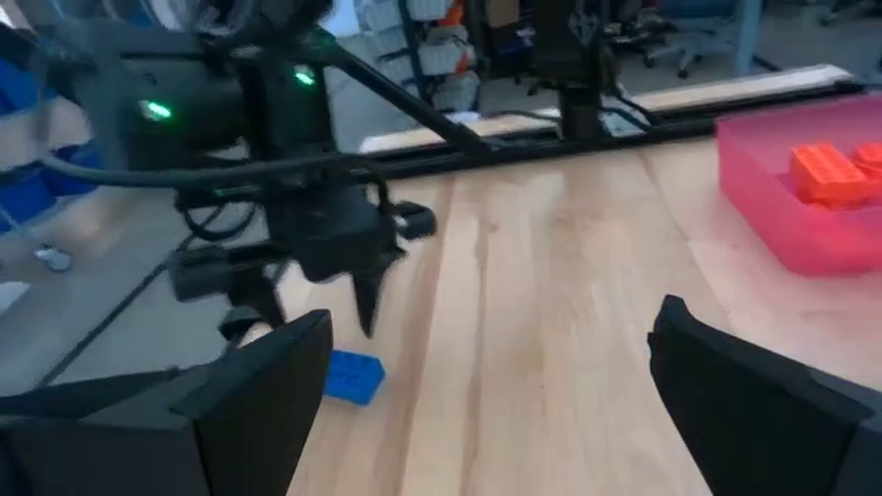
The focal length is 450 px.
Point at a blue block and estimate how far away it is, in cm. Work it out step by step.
Location: (356, 372)
Edges: (348, 400), (360, 355)
Size in the image = sqrt((360 - 348)^2 + (400 - 355)^2) = 47 px
True size ≈ 3.4 cm
Depth = focal length * true size / size in the image = 450 * 3.4 / 47 = 32.6 cm
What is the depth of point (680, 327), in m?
0.09
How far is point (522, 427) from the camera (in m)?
0.29
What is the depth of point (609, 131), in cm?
56.7
